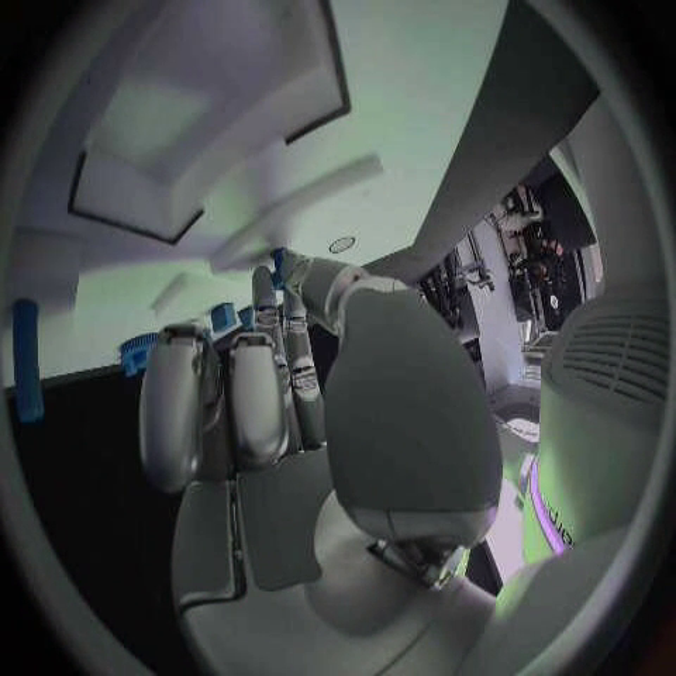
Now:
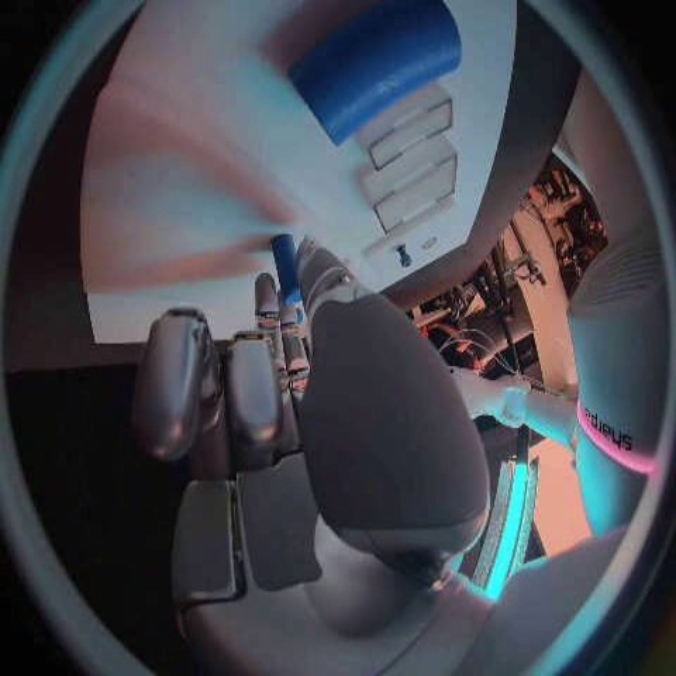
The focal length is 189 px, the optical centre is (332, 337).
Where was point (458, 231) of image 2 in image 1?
[399, 229]
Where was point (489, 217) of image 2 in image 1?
[450, 215]
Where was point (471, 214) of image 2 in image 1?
[421, 205]
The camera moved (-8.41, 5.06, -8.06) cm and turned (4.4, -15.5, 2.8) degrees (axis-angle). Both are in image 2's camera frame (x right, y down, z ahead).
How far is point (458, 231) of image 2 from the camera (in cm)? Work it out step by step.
In image 1: (399, 229)
Lens distortion: too large to triangulate
Estimated depth ≈ 22.8 cm
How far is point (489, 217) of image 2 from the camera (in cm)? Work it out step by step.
In image 1: (450, 215)
Lens distortion: too large to triangulate
Estimated depth ≈ 22.0 cm
